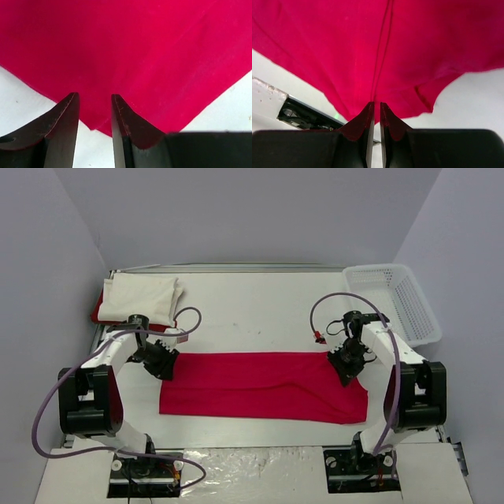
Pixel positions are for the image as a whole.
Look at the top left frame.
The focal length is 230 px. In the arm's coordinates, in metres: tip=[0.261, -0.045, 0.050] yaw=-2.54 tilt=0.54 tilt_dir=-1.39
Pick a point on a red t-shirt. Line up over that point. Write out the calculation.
Red t-shirt: pixel (123, 18)
Going straight down, the gripper lands at: (86, 79)
Gap right in the image ~ 0.028 m
Gap up in the image ~ 0.048 m
Image right, in the arm's axes = (cos(yaw), sin(yaw)) = (cos(-2.54), sin(-2.54)) = (-0.824, -0.566)
Image up, in the arm's axes = (-sin(yaw), cos(yaw)) = (0.566, -0.824)
Move = gap right * image right + gap up * image up = 0.028 * (-0.824, -0.566) + 0.048 * (0.566, -0.824) = (0.004, -0.055) m
Target = tip + move = (0.261, -0.045) + (0.004, -0.055) = (0.265, -0.100) m
Distance to move = sqrt(0.004**2 + (-0.055)**2) = 0.055 m
Lined up to begin with (within 0.02 m)? 0.055 >= 0.02, so no
